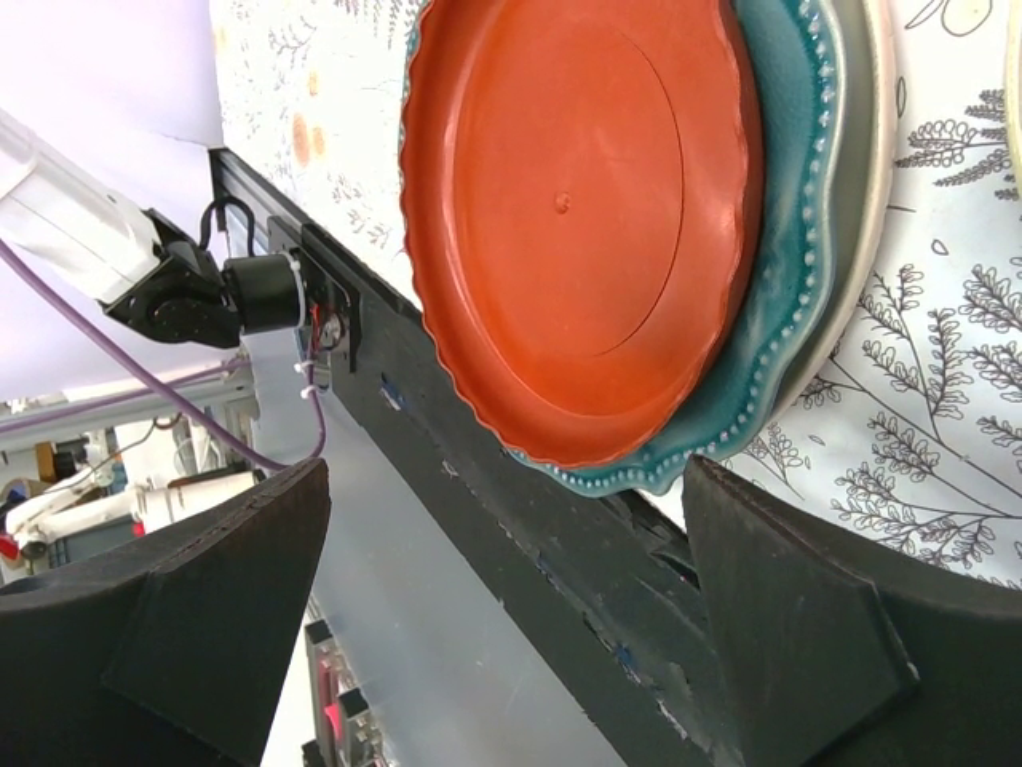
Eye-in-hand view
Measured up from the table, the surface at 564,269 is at 1.0 inches.
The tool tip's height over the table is 3.5 inches.
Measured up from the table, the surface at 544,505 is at 0.0 inches.
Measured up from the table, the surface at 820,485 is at 0.0 inches.
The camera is 6.5 inches above the table.
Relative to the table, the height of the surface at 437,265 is 1.4 inches.
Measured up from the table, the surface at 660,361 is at 1.1 inches.
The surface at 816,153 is 1.4 inches above the table.
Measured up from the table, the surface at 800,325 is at 1.4 inches.
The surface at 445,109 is 1.2 inches above the table.
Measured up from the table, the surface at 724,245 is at 1.1 inches.
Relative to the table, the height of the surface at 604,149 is 1.0 inches.
